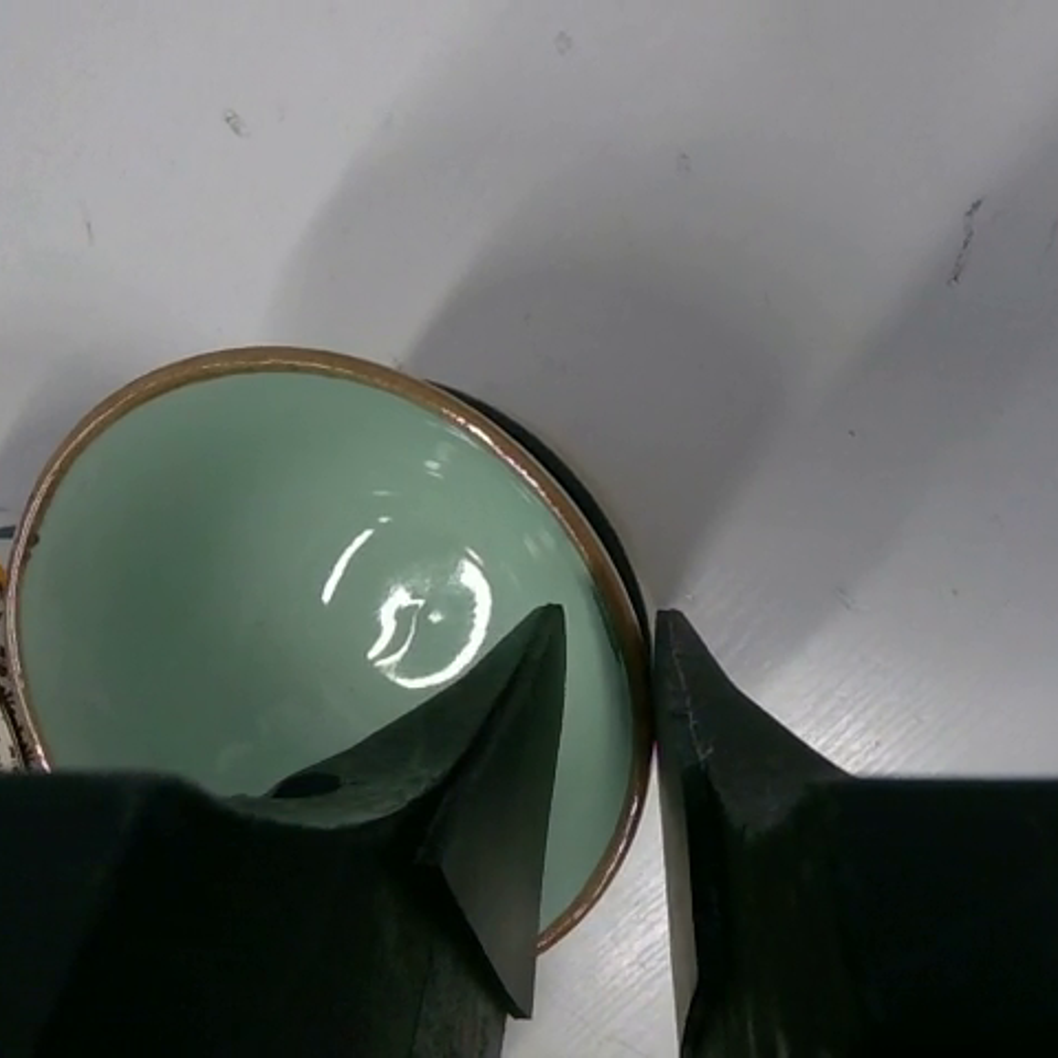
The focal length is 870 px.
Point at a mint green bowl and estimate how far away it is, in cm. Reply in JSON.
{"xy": [278, 541], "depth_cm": 17.3}
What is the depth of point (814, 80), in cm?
18.7
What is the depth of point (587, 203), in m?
0.203
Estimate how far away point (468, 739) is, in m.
0.089
